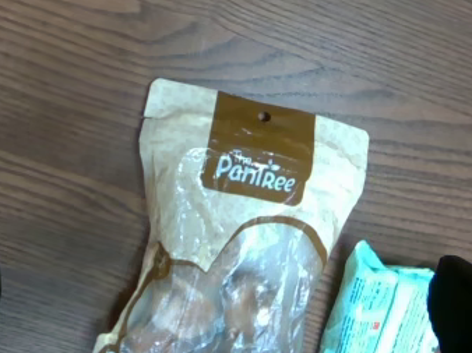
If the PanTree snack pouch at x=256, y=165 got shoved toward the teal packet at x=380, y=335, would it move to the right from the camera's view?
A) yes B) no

A) yes

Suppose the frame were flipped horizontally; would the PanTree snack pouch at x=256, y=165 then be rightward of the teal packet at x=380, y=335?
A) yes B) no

A) yes

